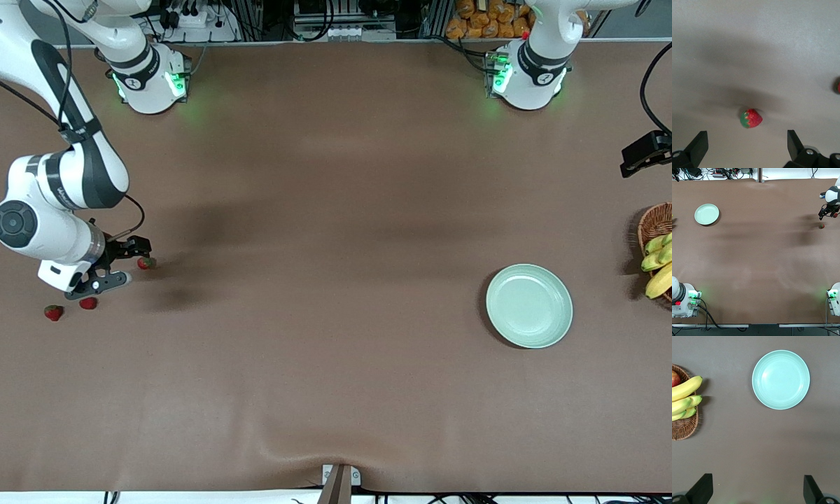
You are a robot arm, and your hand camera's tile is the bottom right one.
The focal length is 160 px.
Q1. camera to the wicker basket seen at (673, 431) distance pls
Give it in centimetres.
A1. 59.6 cm

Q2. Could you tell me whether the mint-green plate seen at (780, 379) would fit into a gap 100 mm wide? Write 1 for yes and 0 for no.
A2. 0

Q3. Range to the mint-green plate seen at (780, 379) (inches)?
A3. 21.7 in

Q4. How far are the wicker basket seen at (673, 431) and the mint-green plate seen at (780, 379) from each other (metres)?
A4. 0.455 m

